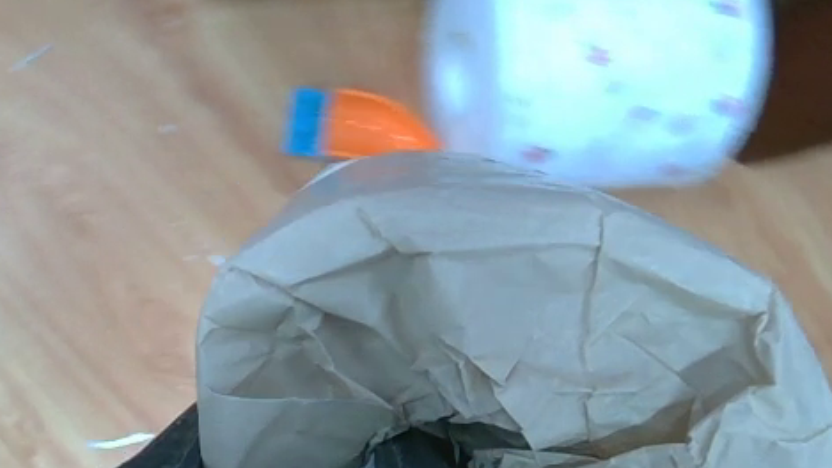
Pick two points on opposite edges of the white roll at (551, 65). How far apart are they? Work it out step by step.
Real size ~ 15.1 cm
Edge pixels: (424, 68), (769, 62)
Size in pixels = sqrt((769 - 424)**2 + (68 - 62)**2) = 345 px
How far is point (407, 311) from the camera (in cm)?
11.1
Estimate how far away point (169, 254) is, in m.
0.388
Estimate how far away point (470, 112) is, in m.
0.335
